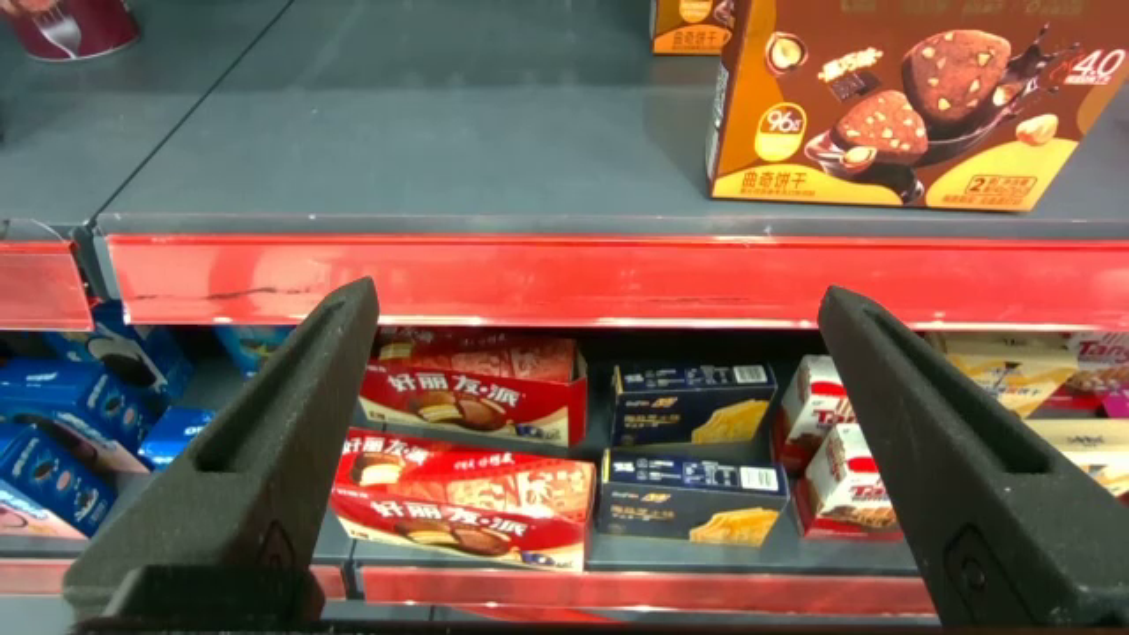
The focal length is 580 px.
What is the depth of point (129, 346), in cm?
57.0
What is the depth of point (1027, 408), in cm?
53.4
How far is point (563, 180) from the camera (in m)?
0.269
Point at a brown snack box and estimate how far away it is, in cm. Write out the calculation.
Position in the image: (900, 103)
Edge pixels: (715, 105), (1103, 105)
Apparent size = 1103 − 715 = 388 px
True size ≈ 14.2 cm
Depth = focal length × true size / apparent size = 580 × 14.2 / 388 = 21.2 cm
